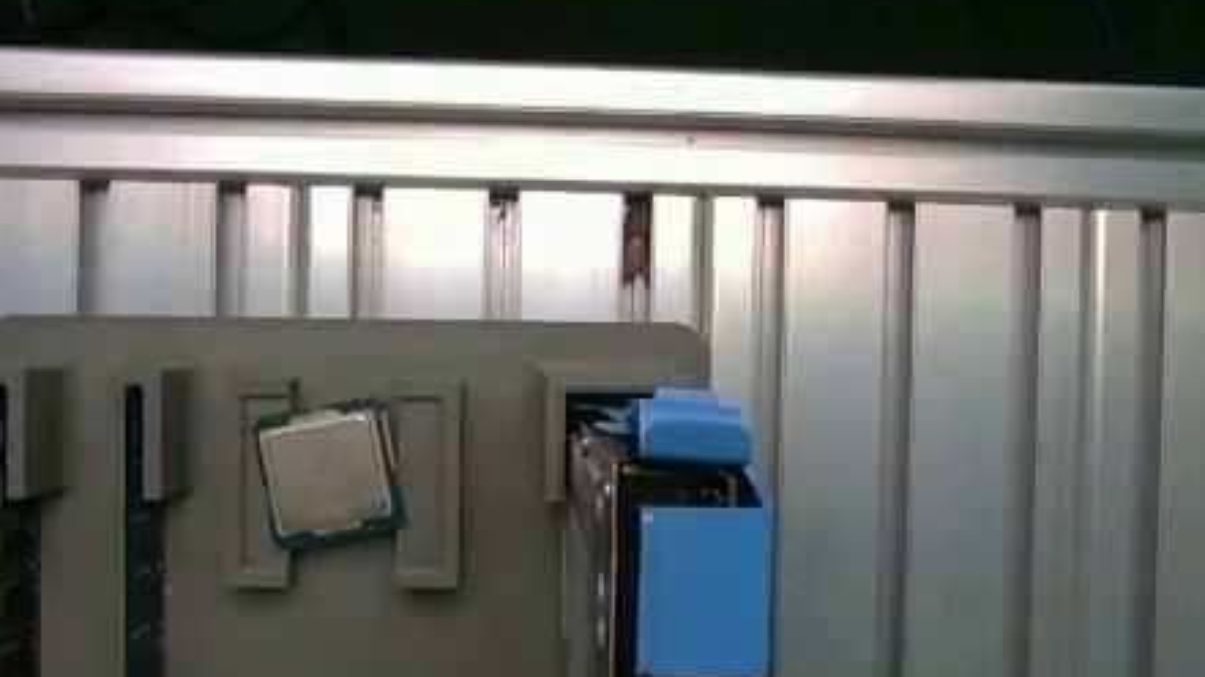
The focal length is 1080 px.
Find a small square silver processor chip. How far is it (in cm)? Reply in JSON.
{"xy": [326, 457], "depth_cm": 29.9}
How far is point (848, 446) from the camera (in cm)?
32.8
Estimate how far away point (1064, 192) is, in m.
0.330
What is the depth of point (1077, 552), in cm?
33.2
